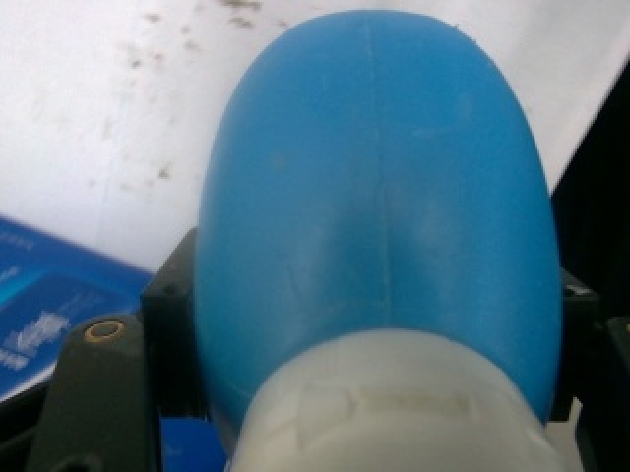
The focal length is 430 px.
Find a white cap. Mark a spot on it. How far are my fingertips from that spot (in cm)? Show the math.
Where the fingertips would meet: pixel (343, 264), depth ≈ 11.4 cm
White cap: pixel (388, 400), depth ≈ 5.1 cm
Ahead = object depth - fingertip depth = 5.1 - 11.4 = -6.3 cm
Right of the fingertips ≈ 0.0 cm
Down from the fingertips ≈ 1.2 cm
Total distance = √(ahead² + right² + down²) = √((-6.3)² + 0.0² + 1.2²) = 6.4 cm
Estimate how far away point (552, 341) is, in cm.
7.1
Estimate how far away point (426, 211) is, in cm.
6.7
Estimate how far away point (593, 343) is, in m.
0.07
